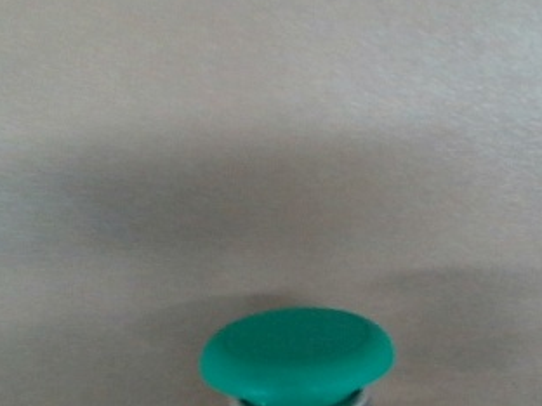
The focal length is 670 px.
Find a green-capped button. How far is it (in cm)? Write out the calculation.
Location: (290, 361)
Opposite edges: (200, 363), (391, 363)
Apparent size = 391 − 200 = 191 px
True size ≈ 3.8 cm
Distance = focal length × true size / apparent size = 670 × 3.8 / 191 = 13.3 cm
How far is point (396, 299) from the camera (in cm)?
18.5
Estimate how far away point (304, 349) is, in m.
0.135
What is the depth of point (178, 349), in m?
0.191
